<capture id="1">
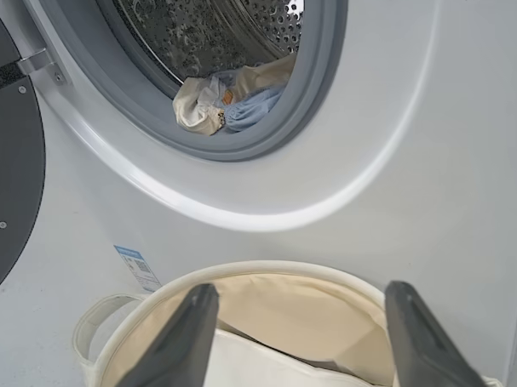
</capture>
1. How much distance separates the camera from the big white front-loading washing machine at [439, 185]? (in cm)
Close to 31.3 cm.
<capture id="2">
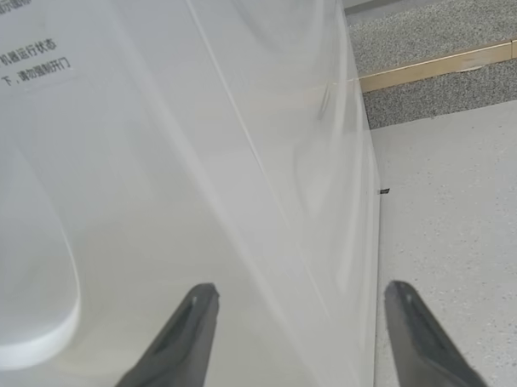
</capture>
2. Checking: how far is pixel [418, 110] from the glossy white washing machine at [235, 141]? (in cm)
That's roughly 71.2 cm.
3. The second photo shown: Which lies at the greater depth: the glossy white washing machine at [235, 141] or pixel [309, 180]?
Pixel [309, 180] sits farther back.
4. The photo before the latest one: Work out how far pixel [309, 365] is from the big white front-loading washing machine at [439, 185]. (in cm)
Somewhere around 28.8 cm.
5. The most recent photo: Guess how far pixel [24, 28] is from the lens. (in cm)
It's roughly 14.5 cm from the lens.
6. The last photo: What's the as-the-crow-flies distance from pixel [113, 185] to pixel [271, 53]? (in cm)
Close to 13.1 cm.
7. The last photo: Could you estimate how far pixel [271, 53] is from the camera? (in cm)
Pixel [271, 53] sits about 26.2 cm away.
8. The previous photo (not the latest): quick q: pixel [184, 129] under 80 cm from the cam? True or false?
True.
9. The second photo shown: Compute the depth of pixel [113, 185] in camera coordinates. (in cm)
I'd say 18.5 cm.
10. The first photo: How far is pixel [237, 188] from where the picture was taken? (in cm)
I'd estimate 48.2 cm.
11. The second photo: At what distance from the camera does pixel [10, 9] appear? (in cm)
Approximately 14.2 cm.
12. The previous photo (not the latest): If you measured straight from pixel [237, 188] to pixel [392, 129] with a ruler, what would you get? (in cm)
Around 20.9 cm.
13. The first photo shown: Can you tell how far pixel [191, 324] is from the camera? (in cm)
Roughly 8.9 cm from the viewpoint.
